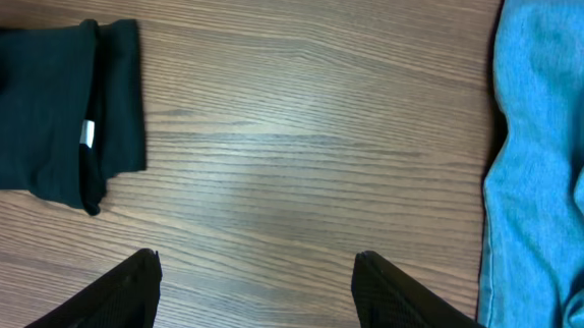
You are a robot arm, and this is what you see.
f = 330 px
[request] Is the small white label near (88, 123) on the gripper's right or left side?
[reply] Left
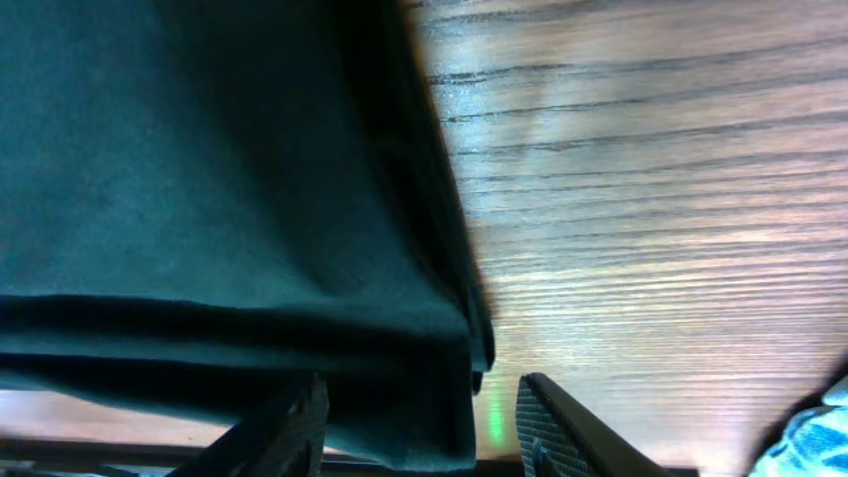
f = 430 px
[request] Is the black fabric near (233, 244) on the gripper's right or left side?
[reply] Left
